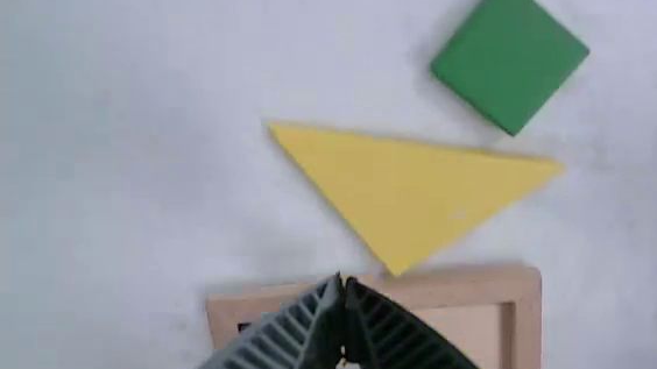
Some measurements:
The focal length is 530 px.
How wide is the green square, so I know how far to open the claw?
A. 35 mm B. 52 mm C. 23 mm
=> A
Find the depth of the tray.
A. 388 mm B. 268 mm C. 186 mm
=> C
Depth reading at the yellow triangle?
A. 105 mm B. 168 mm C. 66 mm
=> B
